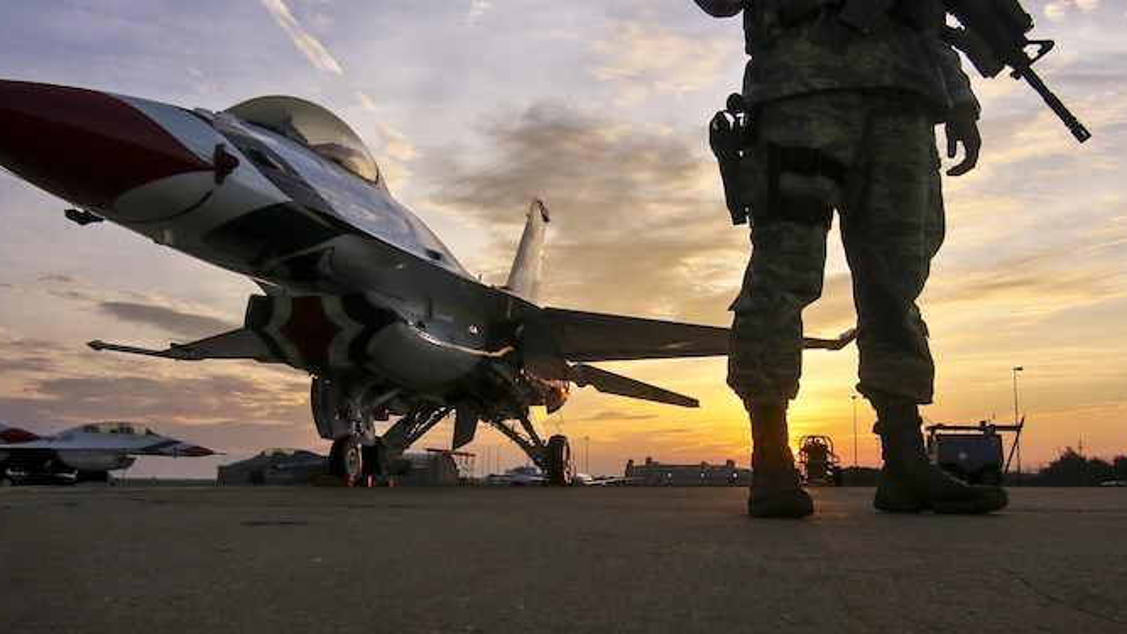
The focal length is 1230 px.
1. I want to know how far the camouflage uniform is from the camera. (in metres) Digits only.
2.58
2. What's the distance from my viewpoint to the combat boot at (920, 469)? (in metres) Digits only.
2.57
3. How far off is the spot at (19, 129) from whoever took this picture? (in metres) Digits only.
3.83
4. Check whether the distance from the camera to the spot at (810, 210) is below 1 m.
No.
